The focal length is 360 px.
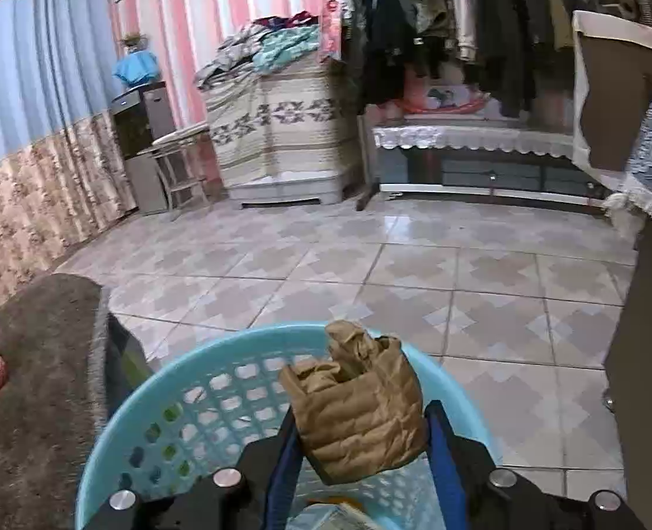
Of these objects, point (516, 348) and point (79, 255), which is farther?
point (79, 255)

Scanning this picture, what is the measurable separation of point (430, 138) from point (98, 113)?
254.4cm

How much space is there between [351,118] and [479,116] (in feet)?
2.333

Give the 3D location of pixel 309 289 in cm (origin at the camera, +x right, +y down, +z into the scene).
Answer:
(-5.9, 8.5, 127.9)

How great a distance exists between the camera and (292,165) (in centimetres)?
194.1

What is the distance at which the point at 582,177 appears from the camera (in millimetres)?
1459

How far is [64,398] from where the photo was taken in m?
0.247

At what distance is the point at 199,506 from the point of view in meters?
0.059

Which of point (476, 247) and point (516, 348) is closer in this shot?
point (516, 348)

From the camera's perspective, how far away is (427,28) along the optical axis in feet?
4.427

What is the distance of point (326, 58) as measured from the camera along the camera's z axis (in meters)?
1.575

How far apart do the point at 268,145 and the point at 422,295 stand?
1.266 m

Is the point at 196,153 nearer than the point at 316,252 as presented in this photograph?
No

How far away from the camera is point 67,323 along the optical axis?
365 millimetres

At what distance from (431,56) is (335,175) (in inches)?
32.70

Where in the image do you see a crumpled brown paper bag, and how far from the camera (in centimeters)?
(356, 405), 10.4 centimeters

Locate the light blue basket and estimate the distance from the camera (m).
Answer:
(138, 429), 0.217 m

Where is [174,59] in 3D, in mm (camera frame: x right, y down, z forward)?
(-1202, -1630, 2321)

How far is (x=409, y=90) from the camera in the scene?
6.254ft
